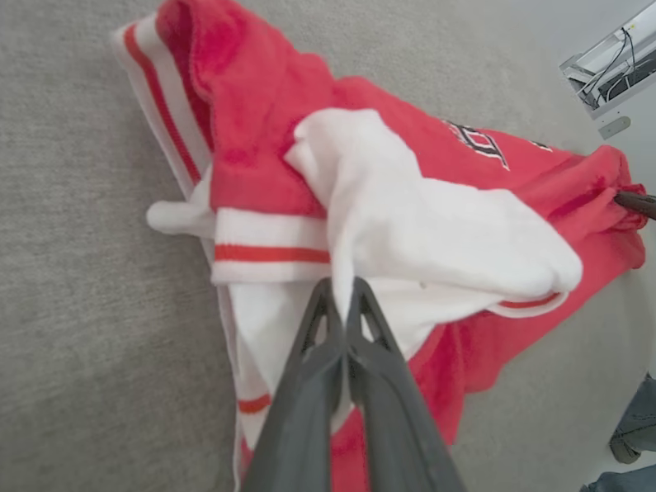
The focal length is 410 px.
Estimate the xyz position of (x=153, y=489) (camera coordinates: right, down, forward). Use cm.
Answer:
(-4.5, 6.3, 10.8)

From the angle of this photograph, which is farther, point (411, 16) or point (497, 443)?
point (411, 16)

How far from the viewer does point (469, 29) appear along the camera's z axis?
0.339 m

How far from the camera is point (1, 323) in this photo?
0.103m

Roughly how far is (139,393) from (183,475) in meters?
0.025

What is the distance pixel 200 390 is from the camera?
0.398 feet

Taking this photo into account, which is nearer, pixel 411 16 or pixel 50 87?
pixel 50 87

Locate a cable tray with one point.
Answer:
(651, 42)

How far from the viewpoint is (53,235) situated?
0.377 ft

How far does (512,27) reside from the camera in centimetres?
41.4

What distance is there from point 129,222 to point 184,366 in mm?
46

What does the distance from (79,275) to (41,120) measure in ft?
0.166

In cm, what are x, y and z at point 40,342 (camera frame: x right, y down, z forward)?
(-7.2, 2.4, 10.5)

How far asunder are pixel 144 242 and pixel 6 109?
2.20 inches

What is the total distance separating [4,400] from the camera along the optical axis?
98mm

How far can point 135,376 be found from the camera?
114mm

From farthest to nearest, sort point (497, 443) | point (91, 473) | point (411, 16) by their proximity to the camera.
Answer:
1. point (411, 16)
2. point (497, 443)
3. point (91, 473)

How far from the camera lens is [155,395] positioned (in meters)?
0.115
